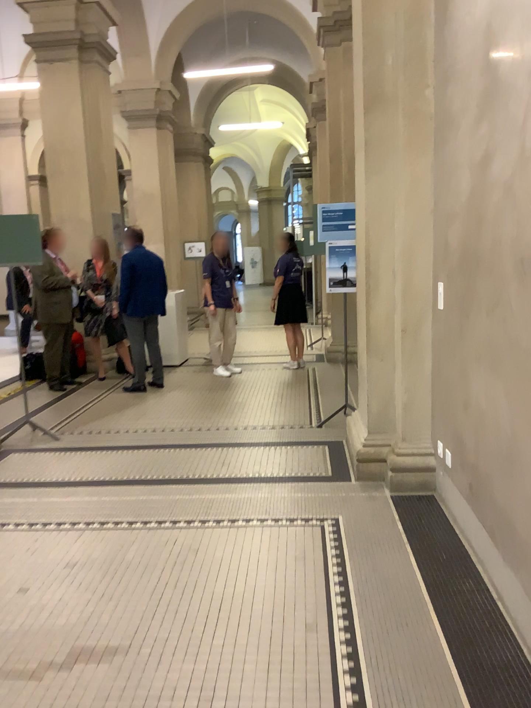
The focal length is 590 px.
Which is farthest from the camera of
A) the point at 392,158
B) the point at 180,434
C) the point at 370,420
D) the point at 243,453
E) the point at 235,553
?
the point at 180,434

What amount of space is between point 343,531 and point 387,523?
0.25m

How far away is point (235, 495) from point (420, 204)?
199 centimetres

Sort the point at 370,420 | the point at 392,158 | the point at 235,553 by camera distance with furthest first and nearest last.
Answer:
the point at 370,420, the point at 392,158, the point at 235,553

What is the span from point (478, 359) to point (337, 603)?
117 centimetres

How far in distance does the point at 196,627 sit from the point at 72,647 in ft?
1.51

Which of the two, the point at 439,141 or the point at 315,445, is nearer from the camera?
the point at 439,141

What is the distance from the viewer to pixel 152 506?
3.43 meters

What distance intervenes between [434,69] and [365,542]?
2400 mm

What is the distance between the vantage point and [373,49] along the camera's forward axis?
340 centimetres

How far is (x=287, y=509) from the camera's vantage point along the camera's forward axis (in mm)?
3336

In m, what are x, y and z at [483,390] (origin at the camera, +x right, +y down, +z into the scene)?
(0.92, 0.18, 2.47)

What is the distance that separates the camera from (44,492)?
144 inches

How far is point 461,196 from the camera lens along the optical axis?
8.77 feet

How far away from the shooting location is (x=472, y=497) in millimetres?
2689

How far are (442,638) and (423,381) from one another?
1622 millimetres

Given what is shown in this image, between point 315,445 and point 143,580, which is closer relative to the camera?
point 143,580

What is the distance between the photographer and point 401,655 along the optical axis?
6.80 ft

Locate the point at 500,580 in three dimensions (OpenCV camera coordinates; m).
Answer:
(0.94, 0.93, 2.35)

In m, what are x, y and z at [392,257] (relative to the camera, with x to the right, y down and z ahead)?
(0.75, -0.52, 3.47)

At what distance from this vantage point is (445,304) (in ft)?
10.1

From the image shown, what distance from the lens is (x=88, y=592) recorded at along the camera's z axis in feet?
8.40
